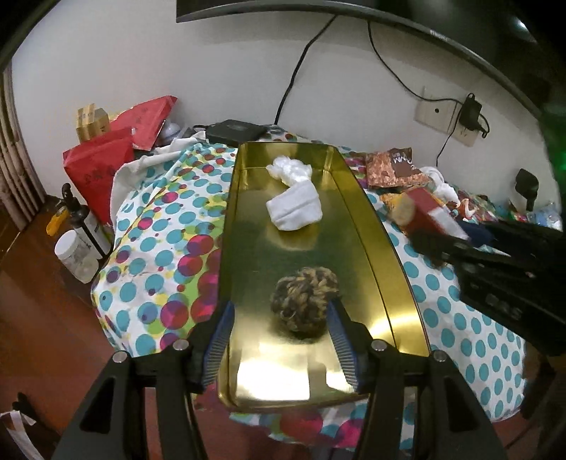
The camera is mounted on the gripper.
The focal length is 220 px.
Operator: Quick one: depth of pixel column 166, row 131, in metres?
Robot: It's about 0.450 m away.
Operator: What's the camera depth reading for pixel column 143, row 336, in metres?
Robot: About 0.167 m.
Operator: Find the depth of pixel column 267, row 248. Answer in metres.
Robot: Depth: 0.243 m.
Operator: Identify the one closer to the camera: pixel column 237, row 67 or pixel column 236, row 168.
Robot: Closer: pixel column 236, row 168
